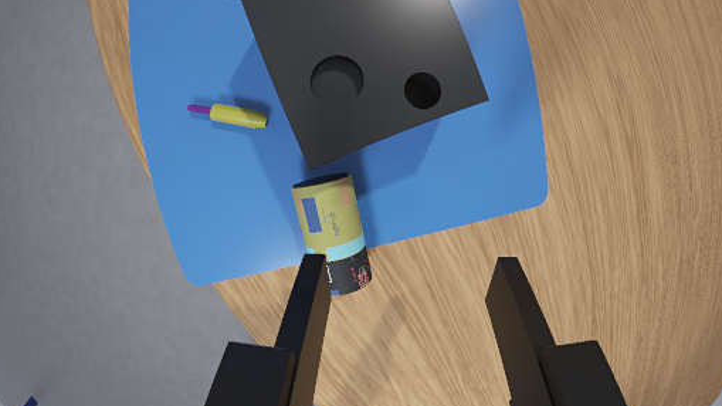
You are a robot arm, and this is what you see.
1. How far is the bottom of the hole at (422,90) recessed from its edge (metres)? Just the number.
0.029
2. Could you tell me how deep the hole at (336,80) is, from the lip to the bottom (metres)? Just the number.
0.007
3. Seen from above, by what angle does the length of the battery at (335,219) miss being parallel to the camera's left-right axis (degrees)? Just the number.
79
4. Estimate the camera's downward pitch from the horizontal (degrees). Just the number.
77
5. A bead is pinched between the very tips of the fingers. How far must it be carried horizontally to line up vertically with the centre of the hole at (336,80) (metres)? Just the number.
0.080
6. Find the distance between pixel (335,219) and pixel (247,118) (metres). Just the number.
0.075
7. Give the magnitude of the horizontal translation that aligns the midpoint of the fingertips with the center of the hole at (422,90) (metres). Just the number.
0.072
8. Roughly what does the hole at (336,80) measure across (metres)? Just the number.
0.021
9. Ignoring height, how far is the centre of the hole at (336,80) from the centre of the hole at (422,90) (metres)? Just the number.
0.034
